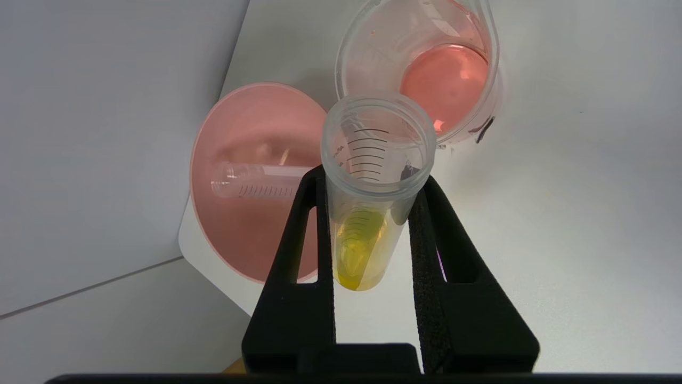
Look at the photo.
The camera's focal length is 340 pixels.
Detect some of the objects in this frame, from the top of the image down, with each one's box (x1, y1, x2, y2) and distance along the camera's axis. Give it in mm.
1. clear beaker: [335, 0, 501, 143]; 255 mm
2. pink bowl: [190, 83, 326, 282]; 299 mm
3. clear graduated tube: [212, 162, 311, 199]; 297 mm

